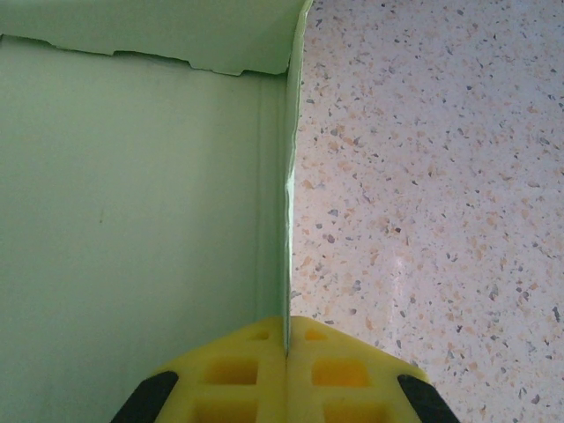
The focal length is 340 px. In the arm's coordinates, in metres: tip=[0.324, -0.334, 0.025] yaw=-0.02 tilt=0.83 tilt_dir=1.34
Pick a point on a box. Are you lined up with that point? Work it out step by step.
Box: at (147, 162)
Going straight down, the gripper lands at: (275, 336)
Error right in the picture ≈ -0.045 m
Error up in the picture ≈ 0.054 m
Picture right, in the arm's axes = (cos(yaw), sin(yaw)) = (cos(-0.02), sin(-0.02)) = (1.000, -0.020)
Picture up, in the arm's axes = (-sin(yaw), cos(yaw)) = (0.020, 1.000)
Move = error right × picture right + error up × picture up = -0.045 × (1.000, -0.020) + 0.054 × (0.020, 1.000) = (-0.044, 0.055) m
Target = tip + move = (0.324, -0.334) + (-0.044, 0.055) = (0.280, -0.279) m
Distance to move = √((-0.044)² + 0.055²) = 0.070 m
Lined up (within 0.02 m)? 0.070 ≥ 0.02, so no
